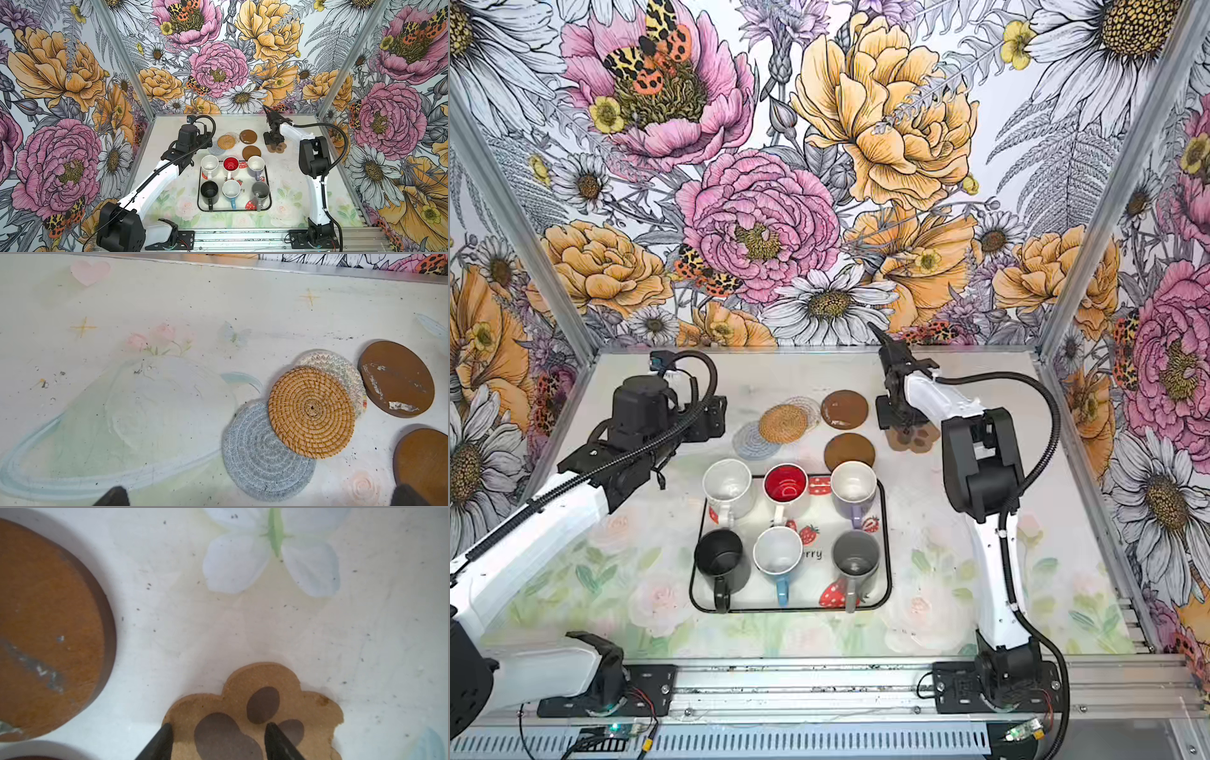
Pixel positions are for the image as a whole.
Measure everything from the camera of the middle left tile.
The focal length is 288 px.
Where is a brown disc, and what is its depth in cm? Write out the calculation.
Position in the image: (395, 379)
Edges: (383, 340), (411, 417)
Span in pixels = √((411 - 383)² + (417 - 340)²) = 82 px
Actual span ≈ 11.1 cm
Depth = focal length × actual span / span in pixels = 288 × 11.1 / 82 = 39.0 cm
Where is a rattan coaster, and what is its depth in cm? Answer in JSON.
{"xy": [311, 410], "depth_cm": 35.6}
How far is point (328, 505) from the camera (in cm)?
31.2
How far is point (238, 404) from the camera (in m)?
0.351
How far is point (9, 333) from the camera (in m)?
0.349
